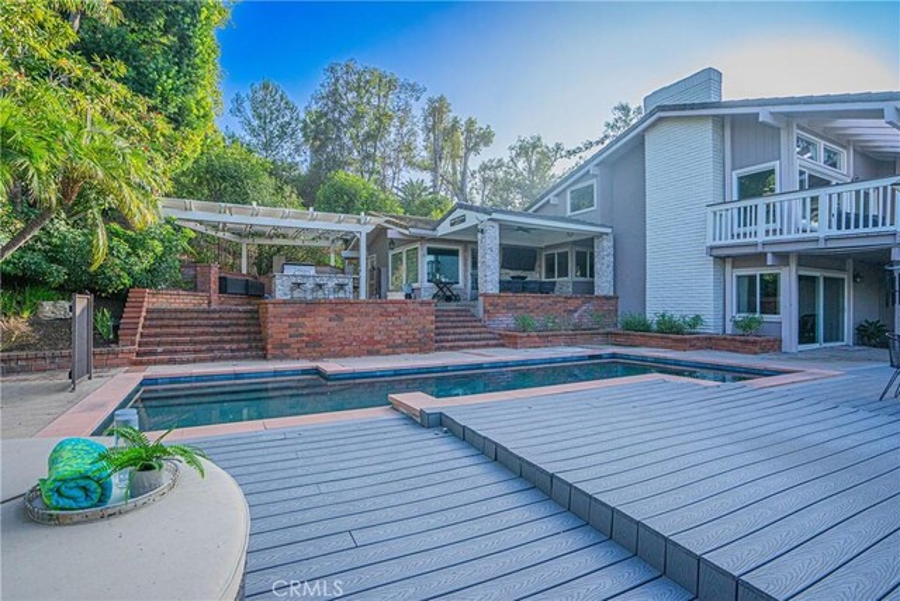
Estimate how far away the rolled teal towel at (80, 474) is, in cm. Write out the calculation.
Edge pixels: (39, 482), (112, 482)
Physical span ≈ 24.6 cm
Apparent span = 112 − 39 = 73 px
Focal length ≈ 450 px
Distance from the camera = focal length × physical span ÷ apparent span = 450 × 24.6 ÷ 73 = 151.6 cm
